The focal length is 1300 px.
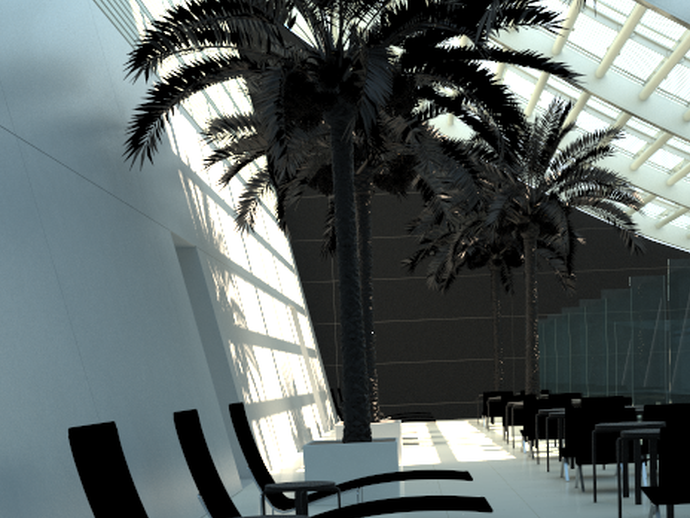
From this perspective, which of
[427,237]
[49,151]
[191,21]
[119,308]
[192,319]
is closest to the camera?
[49,151]

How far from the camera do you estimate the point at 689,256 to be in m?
38.6

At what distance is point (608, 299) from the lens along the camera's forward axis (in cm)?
2203

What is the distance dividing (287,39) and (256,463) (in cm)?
2954

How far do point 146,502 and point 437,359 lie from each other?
28.5 metres

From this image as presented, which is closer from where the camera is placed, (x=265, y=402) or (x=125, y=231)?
(x=125, y=231)

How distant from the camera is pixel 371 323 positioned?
65.8 ft

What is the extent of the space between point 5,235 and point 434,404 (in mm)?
30377

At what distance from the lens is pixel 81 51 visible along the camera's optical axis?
1394cm

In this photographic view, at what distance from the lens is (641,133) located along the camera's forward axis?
2946cm

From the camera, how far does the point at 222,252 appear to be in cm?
2124

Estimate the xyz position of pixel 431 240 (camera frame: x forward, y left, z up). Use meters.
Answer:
(26.83, -1.77, 0.35)

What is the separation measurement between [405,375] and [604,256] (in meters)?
6.83

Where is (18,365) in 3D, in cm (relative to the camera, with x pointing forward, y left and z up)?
(831, 206, -67)

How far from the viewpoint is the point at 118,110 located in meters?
15.1

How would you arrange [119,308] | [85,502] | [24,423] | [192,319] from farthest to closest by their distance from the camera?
[192,319], [119,308], [85,502], [24,423]

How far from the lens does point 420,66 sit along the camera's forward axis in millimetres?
14250

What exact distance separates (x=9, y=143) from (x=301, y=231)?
1158 inches

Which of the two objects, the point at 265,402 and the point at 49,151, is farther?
the point at 265,402

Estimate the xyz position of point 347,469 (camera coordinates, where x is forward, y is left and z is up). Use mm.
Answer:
(13566, -16, -2194)

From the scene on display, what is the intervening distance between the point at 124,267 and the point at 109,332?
5.32 feet

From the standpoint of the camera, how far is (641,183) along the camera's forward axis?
32.3 m

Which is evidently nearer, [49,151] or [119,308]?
[49,151]
